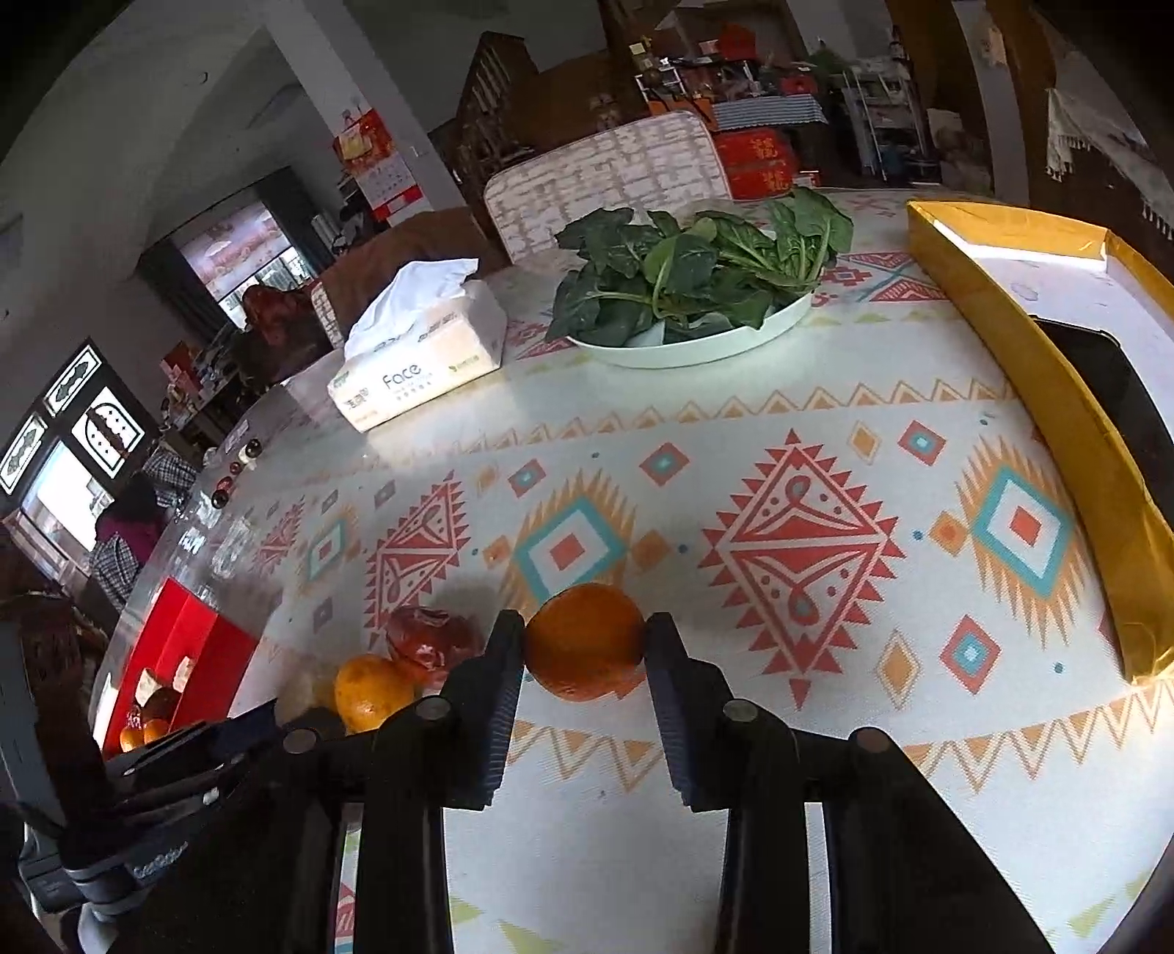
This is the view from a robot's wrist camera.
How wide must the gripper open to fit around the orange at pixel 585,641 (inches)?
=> 1.4 in
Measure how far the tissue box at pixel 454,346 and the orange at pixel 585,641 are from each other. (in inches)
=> 9.9 in
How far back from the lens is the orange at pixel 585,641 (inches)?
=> 4.5 in
